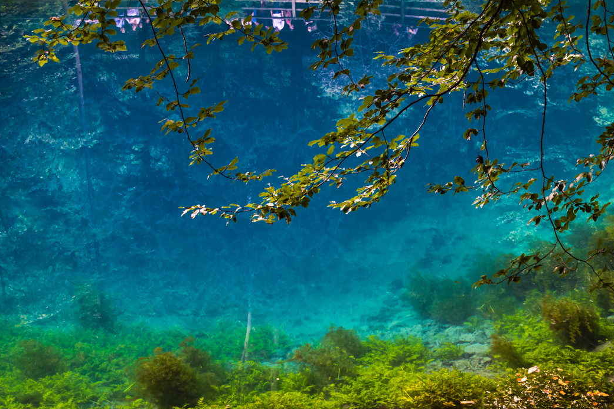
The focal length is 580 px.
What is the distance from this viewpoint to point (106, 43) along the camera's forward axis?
2.65 meters

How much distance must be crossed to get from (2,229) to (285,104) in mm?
6424

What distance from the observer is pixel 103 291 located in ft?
26.2

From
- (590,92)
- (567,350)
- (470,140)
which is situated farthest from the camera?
(470,140)

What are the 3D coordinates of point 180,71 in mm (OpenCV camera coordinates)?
(-2925, -3128, 13761)

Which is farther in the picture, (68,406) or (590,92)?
(68,406)

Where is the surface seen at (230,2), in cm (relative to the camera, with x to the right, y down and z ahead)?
(-244, -654, 1881)

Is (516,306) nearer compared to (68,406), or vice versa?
(68,406)

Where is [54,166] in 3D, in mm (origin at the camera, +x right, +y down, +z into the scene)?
(-4592, -699, 10961)

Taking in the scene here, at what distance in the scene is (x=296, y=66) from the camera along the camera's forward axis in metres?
14.9

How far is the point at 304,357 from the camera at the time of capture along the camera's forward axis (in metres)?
6.41

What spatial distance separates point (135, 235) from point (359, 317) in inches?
156

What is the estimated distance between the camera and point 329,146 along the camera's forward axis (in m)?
2.58

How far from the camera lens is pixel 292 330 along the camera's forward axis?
716cm

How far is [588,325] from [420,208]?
4059 millimetres

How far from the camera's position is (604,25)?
247 cm

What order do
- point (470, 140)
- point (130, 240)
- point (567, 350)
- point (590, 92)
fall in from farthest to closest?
point (470, 140) → point (130, 240) → point (567, 350) → point (590, 92)

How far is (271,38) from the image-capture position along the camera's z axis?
2.70 m

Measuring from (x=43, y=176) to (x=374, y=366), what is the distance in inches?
293

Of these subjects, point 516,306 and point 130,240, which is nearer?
point 516,306

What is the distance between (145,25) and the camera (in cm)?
1709

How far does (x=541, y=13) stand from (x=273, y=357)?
5215 mm

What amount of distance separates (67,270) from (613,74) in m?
7.90
